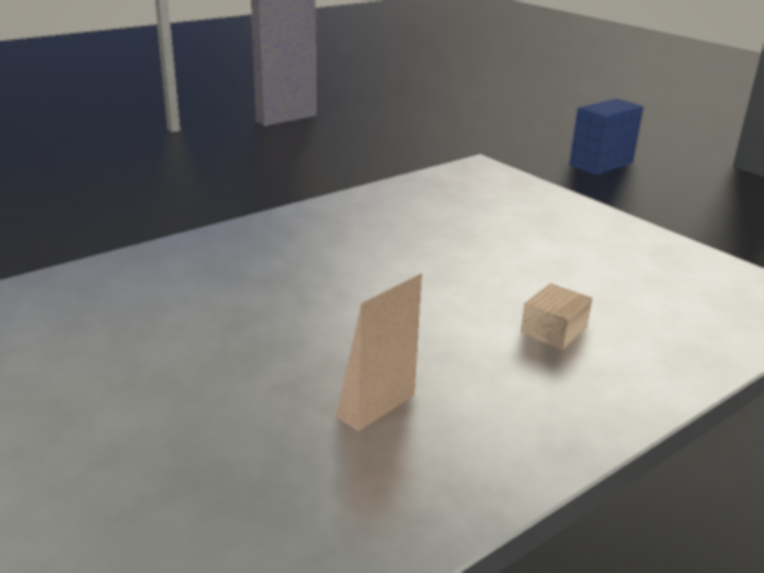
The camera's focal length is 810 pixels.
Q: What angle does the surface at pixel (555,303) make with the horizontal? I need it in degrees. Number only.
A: 0
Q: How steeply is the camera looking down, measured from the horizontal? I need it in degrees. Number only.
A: 29
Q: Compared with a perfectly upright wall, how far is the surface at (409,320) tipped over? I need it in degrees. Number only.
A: 0
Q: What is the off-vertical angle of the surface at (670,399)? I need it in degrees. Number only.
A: 90
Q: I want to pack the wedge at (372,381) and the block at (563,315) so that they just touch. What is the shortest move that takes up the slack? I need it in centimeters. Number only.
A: 14.6
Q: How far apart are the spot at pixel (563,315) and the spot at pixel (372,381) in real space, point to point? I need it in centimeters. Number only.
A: 21.0
